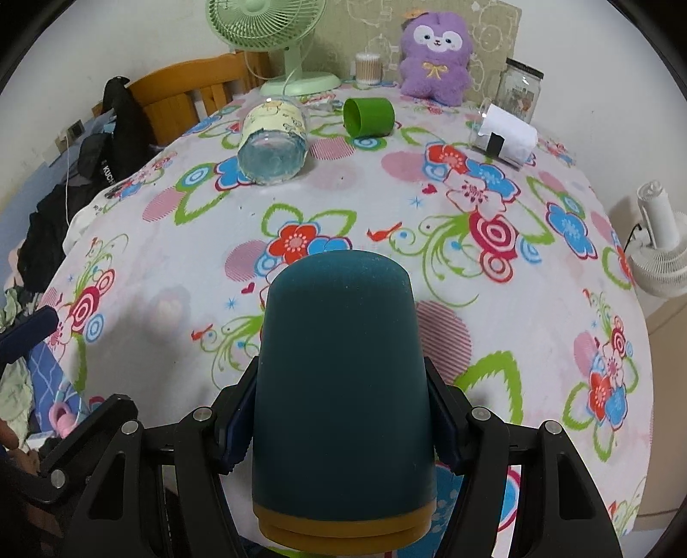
**What depth would a depth sensor at the camera report for the dark teal cup? Don't guess: give 'unknown' if it isn't shown.**
73 millimeters

**Give the pixel coordinates of the floral tablecloth. Don't guess: give 'unknown' if it isn't shown.**
(387, 206)

**From the camera, how far is the point at (228, 500)?**
100 millimeters

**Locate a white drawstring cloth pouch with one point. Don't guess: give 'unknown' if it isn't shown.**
unknown

